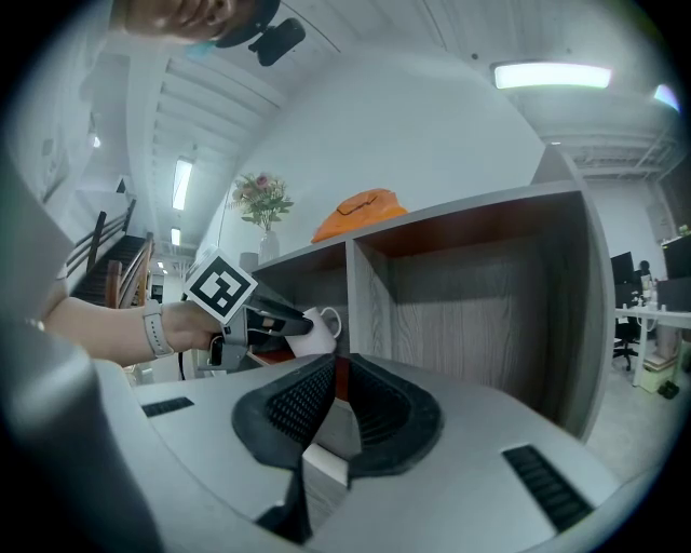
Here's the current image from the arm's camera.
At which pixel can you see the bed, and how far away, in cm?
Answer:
This photo doesn't show any bed.
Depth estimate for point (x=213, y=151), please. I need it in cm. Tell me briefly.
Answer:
The camera is 137.0 cm from point (x=213, y=151).
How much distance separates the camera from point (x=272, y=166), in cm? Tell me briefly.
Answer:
The camera is 72.8 cm from point (x=272, y=166).
